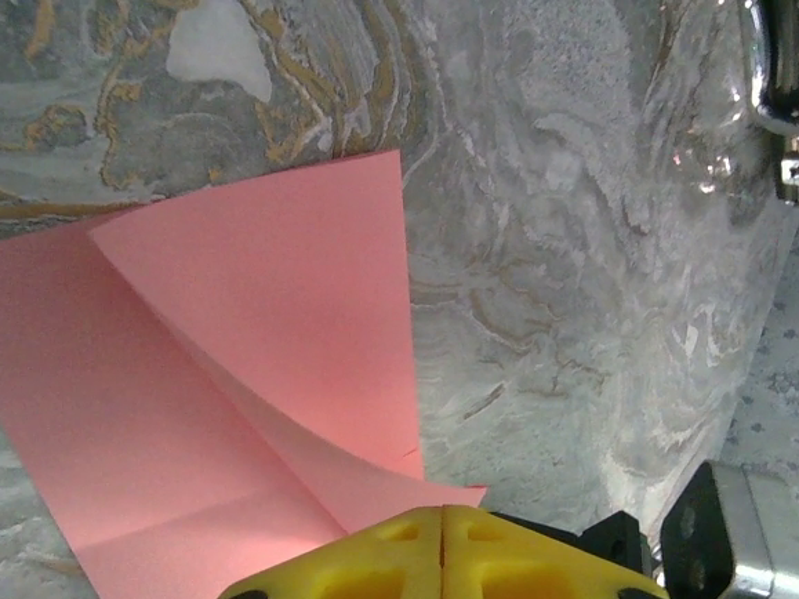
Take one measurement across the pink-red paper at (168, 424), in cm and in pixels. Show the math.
Physical size ~ 10.1 cm
Edges: (24, 461), (412, 362)
Apparent size = sqrt((412 - 24)**2 + (461 - 362)**2) = 400 px
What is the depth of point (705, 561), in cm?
14.9
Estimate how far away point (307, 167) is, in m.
0.125
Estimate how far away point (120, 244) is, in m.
0.101
